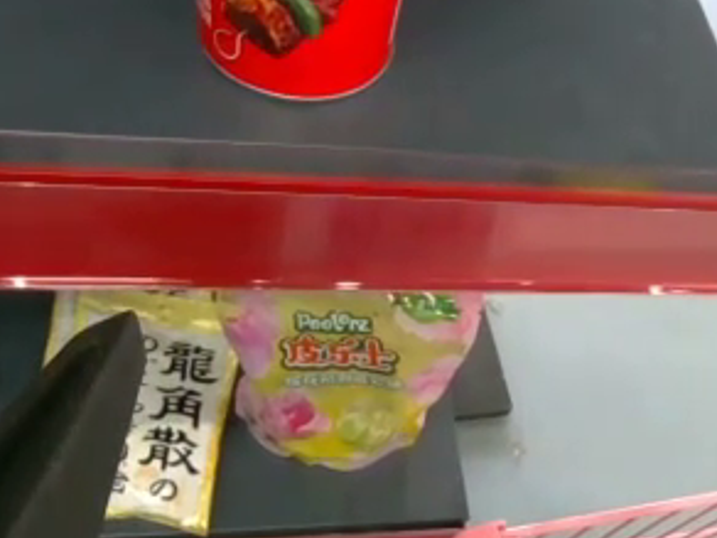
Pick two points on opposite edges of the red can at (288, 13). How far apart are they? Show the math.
Real size ≈ 5.7 cm
Endpoints: (200, 13), (396, 13)
Size in the image = 396 - 200 = 196 px
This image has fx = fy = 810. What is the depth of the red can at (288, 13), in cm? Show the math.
Depth = focal length × real size / size in the image = 810 × 5.7 / 196 = 23.6 cm
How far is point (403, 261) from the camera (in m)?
0.268
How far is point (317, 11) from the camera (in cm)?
22.2
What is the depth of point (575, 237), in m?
0.274
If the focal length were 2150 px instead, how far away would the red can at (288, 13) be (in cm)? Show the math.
Depth = focal length × real size / size in the image = 2150 × 5.7 / 196 = 62.5 cm
